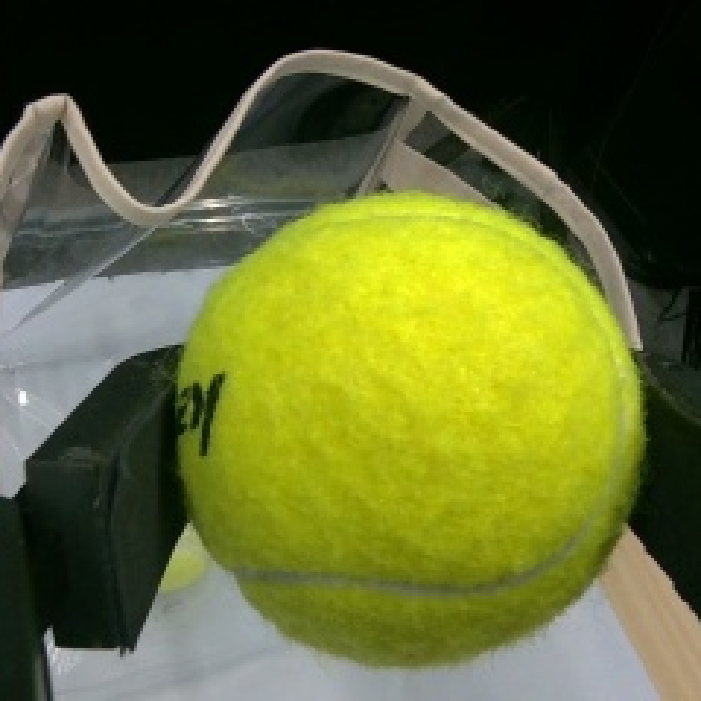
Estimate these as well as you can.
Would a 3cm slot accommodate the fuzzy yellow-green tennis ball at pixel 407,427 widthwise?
Nope
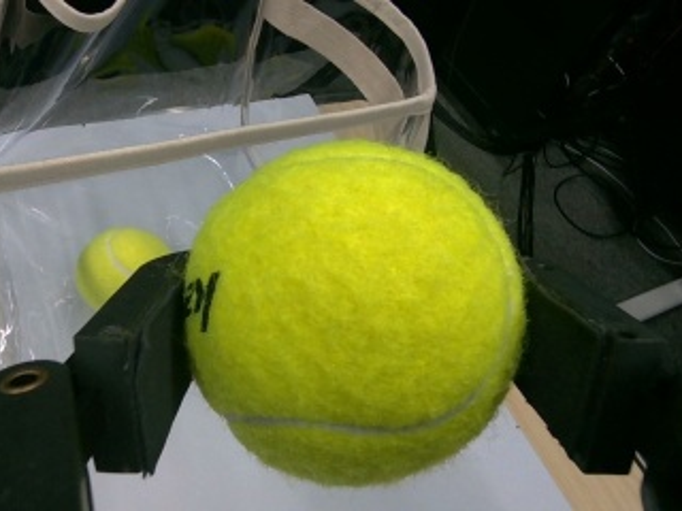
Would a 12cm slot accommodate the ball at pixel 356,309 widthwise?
Yep
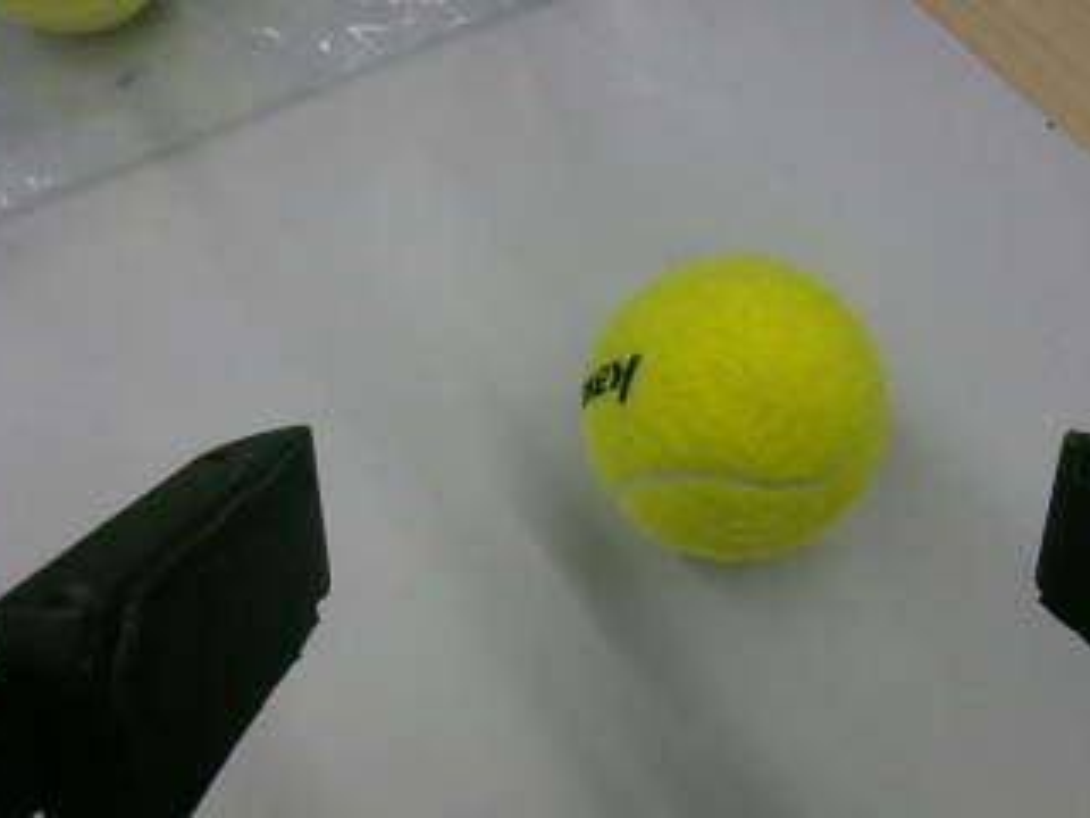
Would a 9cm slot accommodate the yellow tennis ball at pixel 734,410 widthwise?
Yep
